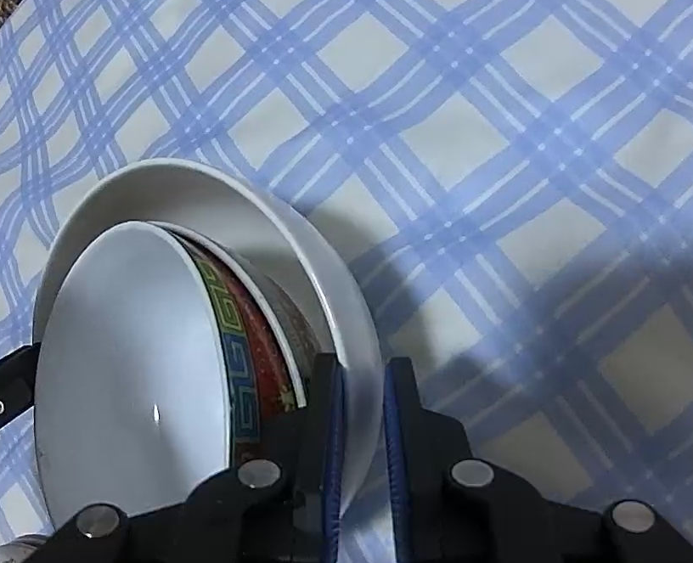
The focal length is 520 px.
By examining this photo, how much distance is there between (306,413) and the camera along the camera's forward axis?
99 millimetres

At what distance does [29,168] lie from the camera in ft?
0.902

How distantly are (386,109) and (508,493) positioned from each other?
15.2 centimetres

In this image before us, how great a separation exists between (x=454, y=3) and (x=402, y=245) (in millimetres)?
103

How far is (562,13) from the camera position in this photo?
17.0 cm

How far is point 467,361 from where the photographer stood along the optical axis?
155mm

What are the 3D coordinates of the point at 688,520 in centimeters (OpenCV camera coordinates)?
(10.2, 7.5, 12.3)

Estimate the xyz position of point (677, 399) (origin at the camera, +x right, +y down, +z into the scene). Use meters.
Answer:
(0.097, 0.037, 0.131)

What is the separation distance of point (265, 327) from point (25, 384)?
109 mm

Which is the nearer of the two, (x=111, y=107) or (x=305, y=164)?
(x=305, y=164)

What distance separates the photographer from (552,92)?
0.549 feet

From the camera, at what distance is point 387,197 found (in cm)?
18.2

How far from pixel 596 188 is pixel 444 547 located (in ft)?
0.420

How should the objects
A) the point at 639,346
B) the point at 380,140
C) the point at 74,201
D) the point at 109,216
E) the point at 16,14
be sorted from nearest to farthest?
the point at 639,346
the point at 109,216
the point at 380,140
the point at 74,201
the point at 16,14

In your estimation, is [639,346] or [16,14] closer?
[639,346]

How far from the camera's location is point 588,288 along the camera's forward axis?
147mm

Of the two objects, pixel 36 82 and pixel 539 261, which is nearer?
pixel 539 261

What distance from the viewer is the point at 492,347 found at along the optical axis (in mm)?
152

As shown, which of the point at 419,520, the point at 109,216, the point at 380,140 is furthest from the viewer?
the point at 380,140

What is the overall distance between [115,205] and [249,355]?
3.17 inches

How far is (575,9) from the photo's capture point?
0.168 metres

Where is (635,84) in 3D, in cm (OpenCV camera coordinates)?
(10.3, -6.8, 15.6)

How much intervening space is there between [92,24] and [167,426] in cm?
26.7
